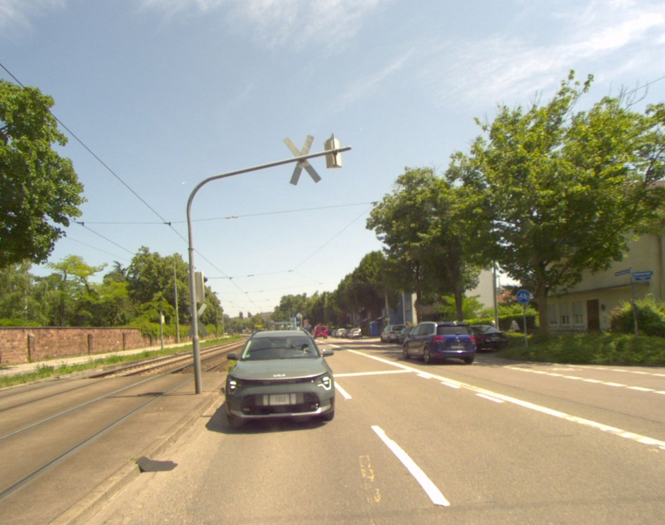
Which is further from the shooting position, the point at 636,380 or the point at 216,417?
the point at 636,380

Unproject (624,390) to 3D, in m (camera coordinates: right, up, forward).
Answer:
(6.55, -2.91, 9.37)

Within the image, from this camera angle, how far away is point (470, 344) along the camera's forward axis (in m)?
14.3

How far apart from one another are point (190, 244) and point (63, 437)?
5.03 metres

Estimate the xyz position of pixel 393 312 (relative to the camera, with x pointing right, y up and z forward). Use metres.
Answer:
(8.95, -7.60, 62.31)

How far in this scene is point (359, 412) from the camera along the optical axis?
792 cm

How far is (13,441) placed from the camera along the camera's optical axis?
6245 millimetres

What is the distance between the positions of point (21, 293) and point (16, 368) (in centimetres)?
3189

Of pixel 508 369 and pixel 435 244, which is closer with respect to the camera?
pixel 508 369

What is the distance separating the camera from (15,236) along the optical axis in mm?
17655

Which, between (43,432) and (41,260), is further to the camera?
(41,260)

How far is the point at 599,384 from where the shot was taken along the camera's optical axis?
10.4 metres

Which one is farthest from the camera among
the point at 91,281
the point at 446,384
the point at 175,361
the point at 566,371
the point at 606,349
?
the point at 91,281

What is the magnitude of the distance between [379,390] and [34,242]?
16.1 m

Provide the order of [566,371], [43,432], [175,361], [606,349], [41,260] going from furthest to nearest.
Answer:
[175,361], [41,260], [606,349], [566,371], [43,432]

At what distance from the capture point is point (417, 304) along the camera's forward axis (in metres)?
47.6

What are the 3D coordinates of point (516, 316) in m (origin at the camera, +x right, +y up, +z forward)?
(14.82, -4.52, 34.35)

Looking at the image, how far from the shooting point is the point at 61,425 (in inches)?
290

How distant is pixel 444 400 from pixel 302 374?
3890 millimetres

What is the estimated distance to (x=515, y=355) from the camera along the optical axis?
60.5ft

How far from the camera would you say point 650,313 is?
64.7ft

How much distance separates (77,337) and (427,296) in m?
33.8

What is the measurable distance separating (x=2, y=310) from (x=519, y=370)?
5278 centimetres
